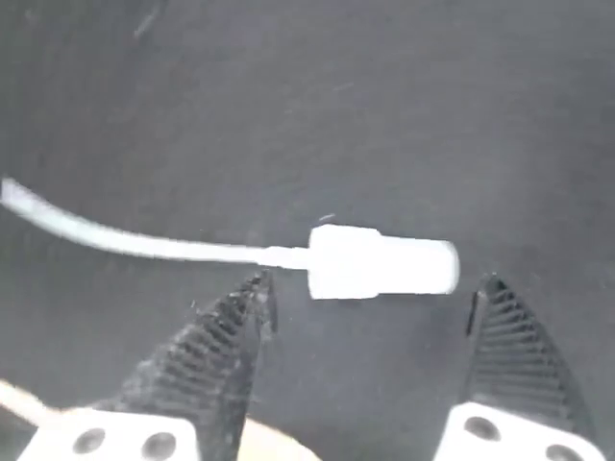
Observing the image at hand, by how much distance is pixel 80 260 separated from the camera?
0.498ft

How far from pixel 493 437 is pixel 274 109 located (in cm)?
10.6

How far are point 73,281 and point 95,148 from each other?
0.049 meters

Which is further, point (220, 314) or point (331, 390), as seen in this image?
point (331, 390)

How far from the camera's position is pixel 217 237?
15.0cm

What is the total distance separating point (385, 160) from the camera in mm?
144

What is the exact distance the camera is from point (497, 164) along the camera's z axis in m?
0.145

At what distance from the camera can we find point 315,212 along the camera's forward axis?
14.8cm

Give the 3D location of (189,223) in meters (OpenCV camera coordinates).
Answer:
(-0.038, -0.001, 0.149)

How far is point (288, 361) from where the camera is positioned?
165 mm

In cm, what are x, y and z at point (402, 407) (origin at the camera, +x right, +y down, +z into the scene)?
(3.9, 7.2, 17.2)

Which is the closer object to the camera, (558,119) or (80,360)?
(558,119)

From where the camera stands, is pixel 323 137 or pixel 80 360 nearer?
pixel 323 137

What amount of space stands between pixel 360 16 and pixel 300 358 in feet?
0.392

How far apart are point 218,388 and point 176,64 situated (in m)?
0.097

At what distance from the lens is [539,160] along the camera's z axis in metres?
0.145

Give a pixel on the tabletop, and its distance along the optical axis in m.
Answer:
(289,96), 0.138 m

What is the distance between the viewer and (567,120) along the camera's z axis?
0.464ft
